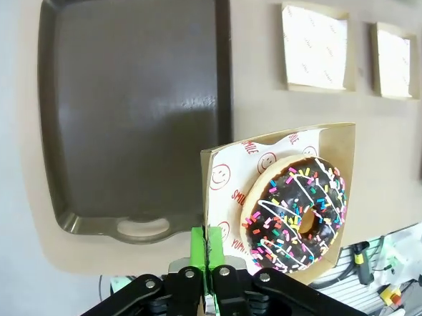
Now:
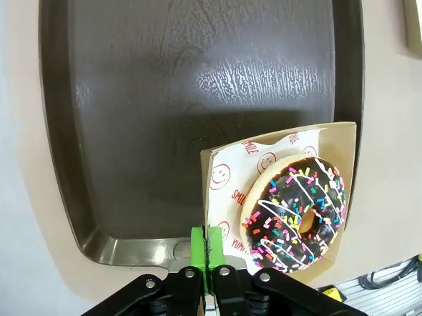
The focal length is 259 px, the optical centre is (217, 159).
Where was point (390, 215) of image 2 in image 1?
hidden
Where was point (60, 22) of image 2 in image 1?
[51, 76]
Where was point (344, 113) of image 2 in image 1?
[225, 133]
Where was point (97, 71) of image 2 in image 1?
[73, 108]
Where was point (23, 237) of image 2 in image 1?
[18, 216]
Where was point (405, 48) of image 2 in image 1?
[283, 83]
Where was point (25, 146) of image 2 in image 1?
[26, 151]
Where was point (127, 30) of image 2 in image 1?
[90, 83]
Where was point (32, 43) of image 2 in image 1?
[33, 86]
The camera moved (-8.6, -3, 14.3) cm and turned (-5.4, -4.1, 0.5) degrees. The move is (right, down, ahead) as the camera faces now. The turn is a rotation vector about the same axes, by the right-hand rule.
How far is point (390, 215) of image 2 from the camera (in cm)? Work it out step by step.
Same point in image 1: hidden, so can't triangulate
Depth ≈ 29.2 cm
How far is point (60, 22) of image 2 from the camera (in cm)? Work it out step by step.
Same point in image 1: (51, 76)
Lens distortion: too large to triangulate
Depth ≈ 18.2 cm
